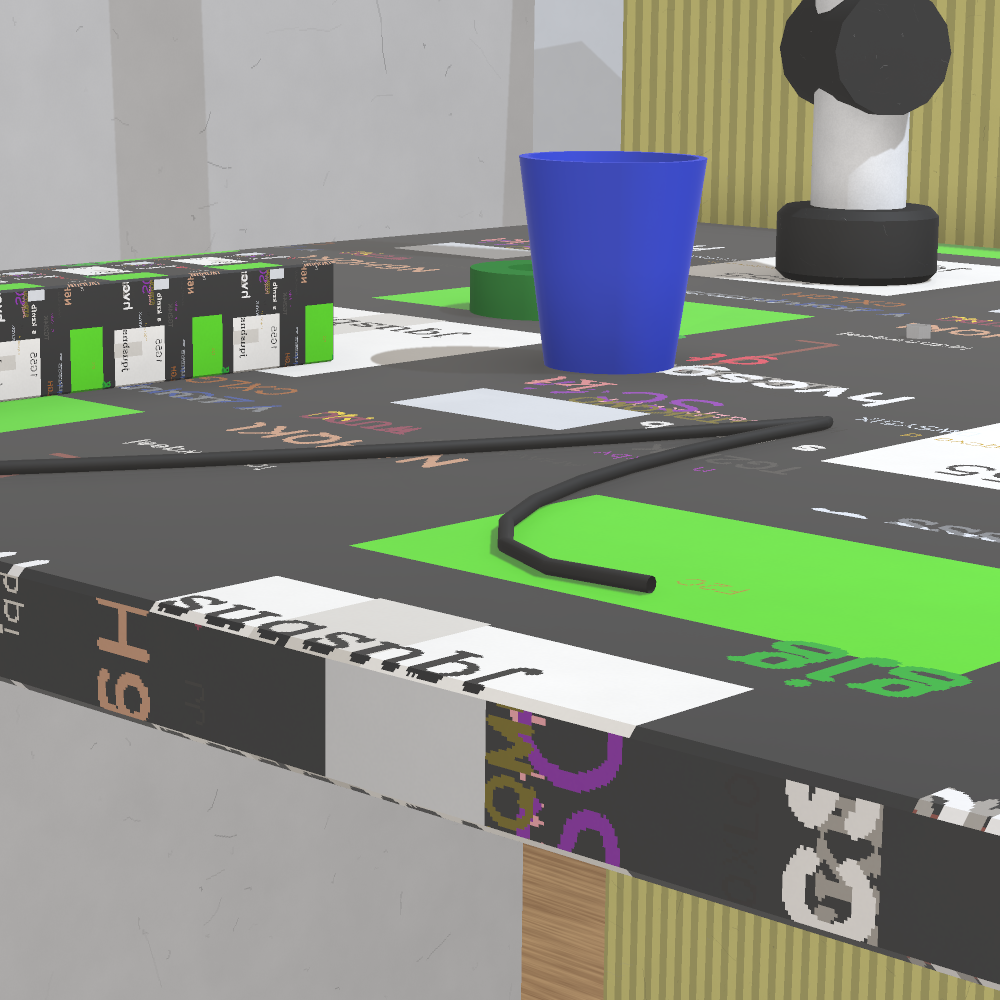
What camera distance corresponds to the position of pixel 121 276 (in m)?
0.889

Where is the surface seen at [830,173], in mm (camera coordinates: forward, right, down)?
(1227, 158, -156)

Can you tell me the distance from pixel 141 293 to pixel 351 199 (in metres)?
0.658

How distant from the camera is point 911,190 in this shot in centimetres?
144.7

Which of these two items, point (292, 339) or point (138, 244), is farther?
point (138, 244)

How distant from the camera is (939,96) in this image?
4.678 feet

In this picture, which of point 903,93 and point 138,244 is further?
point 138,244

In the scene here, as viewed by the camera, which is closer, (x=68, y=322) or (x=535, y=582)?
(x=535, y=582)

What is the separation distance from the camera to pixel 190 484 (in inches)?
28.12

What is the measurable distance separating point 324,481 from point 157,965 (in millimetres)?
846

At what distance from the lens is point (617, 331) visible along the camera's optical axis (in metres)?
0.923

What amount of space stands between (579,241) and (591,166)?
0.028 m

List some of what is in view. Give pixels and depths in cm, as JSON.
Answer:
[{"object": "cup", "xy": [611, 255], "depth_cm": 91.4}]

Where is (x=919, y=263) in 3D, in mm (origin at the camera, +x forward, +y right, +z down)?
(1223, 200, -113)

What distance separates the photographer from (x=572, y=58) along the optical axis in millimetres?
4148

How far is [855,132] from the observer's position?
1.218 meters

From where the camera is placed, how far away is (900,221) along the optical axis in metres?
1.212

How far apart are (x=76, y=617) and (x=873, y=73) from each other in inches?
27.62
